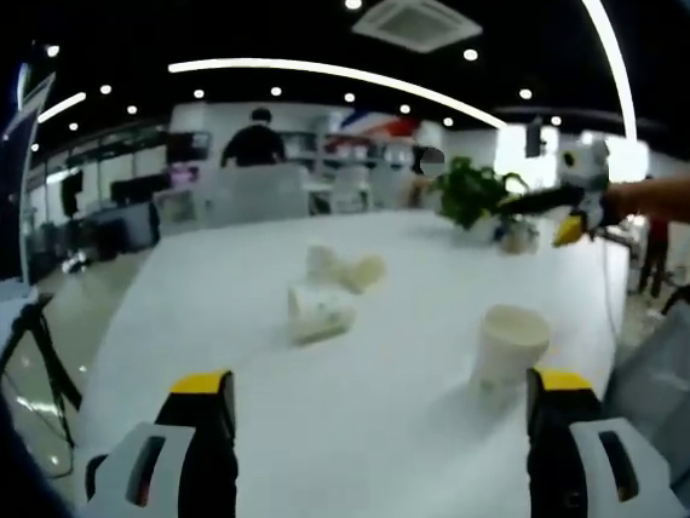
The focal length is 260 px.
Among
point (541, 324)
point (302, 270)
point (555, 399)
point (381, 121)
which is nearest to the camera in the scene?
point (555, 399)

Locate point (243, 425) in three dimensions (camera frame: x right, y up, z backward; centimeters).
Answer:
(-10.7, -16.4, -20.6)

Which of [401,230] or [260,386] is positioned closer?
[260,386]

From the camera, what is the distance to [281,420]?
21.7 cm

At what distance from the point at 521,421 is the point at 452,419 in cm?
8.0

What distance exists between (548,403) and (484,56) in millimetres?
4243

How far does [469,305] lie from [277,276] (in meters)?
0.399

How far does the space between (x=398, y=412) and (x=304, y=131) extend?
5541 mm

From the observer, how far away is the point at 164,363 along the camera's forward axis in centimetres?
27.0

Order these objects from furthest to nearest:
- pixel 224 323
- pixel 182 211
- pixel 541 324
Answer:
1. pixel 182 211
2. pixel 224 323
3. pixel 541 324

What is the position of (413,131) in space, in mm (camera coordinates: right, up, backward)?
(1678, 3296, -5891)

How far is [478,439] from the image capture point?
17.9cm

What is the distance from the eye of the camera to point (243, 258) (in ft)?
2.194

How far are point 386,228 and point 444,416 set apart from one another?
0.858 metres

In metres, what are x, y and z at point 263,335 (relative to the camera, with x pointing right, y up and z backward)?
(-0.121, -0.111, -0.353)

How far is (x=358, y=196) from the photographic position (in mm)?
3145

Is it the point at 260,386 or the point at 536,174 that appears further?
the point at 536,174

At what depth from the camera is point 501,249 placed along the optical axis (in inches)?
30.50

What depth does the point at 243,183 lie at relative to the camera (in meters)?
1.085

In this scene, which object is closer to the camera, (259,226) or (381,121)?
(259,226)

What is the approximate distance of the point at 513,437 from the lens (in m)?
0.169

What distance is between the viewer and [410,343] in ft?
1.118

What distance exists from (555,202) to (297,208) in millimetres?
1070
